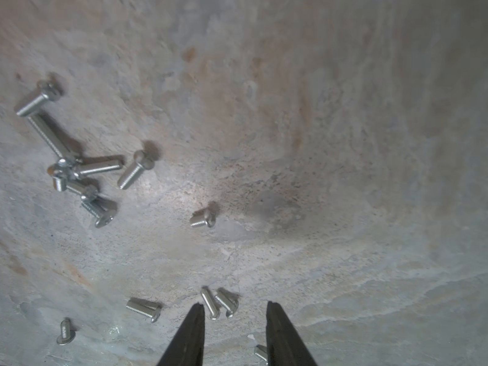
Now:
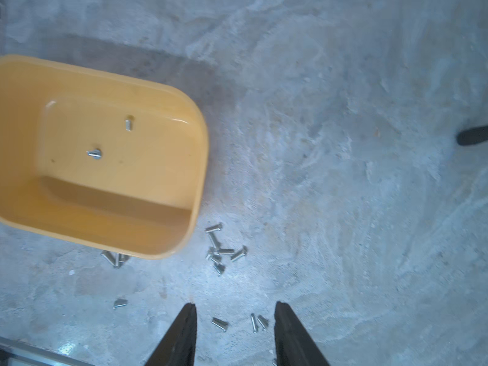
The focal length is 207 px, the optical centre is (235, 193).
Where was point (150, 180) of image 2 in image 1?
out of view
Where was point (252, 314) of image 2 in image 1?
[204, 288]
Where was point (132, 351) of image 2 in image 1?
[24, 346]
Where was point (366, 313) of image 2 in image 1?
[463, 268]
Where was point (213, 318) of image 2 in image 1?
[131, 298]
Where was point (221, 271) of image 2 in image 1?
[109, 212]
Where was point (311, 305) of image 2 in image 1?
[331, 264]
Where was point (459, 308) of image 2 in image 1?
out of view
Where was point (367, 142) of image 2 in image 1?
out of view
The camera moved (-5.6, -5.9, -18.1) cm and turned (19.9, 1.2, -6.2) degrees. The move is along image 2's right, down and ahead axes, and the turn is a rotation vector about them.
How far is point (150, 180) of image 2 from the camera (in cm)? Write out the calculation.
Same point in image 1: out of view, so can't triangulate
Depth ≈ 27.6 cm
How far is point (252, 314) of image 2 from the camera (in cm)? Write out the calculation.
Same point in image 1: (204, 288)
Lens distortion: small, but non-square pixels can throw off triangulation
Depth ≈ 29.2 cm
